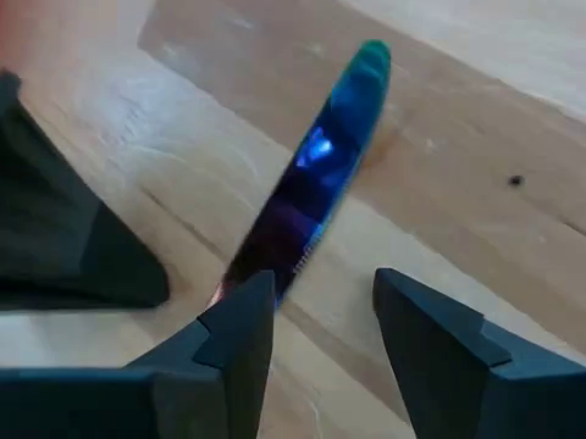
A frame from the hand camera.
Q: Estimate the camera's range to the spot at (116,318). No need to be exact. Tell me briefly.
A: The camera is separated from the spot at (116,318) by 16 cm.
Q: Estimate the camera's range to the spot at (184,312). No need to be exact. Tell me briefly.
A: The camera is separated from the spot at (184,312) by 14 cm.
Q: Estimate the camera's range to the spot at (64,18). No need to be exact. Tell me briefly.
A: The camera is separated from the spot at (64,18) by 16 cm.
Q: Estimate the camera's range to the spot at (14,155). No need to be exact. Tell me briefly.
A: The camera is separated from the spot at (14,155) by 10 cm.
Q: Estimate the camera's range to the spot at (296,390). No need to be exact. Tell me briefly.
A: The camera is separated from the spot at (296,390) by 12 cm.
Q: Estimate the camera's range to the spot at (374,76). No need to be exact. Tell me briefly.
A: The camera is separated from the spot at (374,76) by 11 cm.
